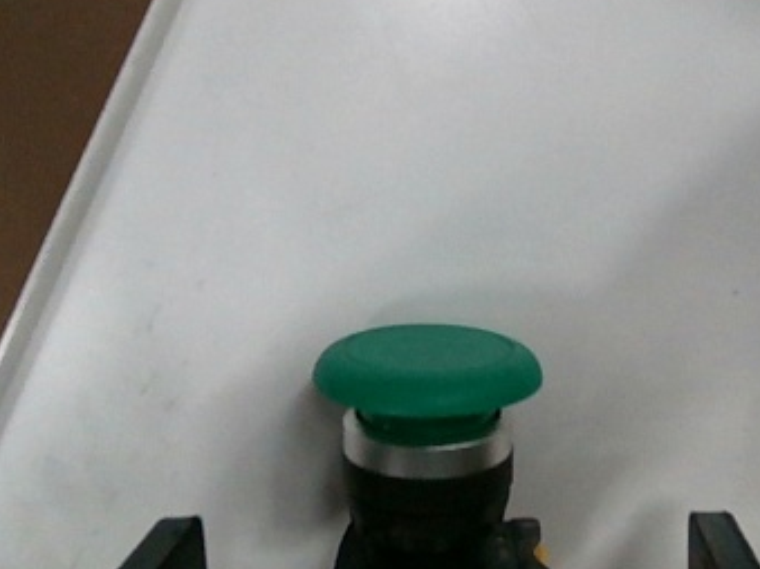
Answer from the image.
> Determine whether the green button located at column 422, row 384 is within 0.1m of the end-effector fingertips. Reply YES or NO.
YES
